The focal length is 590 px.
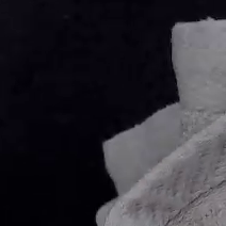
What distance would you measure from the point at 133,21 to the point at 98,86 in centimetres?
3.3

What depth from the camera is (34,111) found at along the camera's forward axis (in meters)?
0.233

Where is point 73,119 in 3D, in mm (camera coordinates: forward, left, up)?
(226, 15, -2)

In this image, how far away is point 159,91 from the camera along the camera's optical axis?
22.0 cm

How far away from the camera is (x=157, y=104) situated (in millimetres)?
217

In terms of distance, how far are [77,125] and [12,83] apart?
0.039 metres

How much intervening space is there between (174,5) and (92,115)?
57mm

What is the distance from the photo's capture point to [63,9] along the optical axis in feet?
0.837

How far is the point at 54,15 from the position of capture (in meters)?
0.255

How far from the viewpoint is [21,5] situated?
0.264 meters

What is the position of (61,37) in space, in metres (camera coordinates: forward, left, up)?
(0.247, 0.022, 0.032)

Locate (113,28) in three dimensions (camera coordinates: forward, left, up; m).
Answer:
(0.241, 0.000, 0.035)

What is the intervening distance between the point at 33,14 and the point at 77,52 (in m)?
0.034

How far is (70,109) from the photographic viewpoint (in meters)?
0.228

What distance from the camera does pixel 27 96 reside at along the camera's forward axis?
23.8 cm

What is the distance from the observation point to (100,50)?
0.237 meters
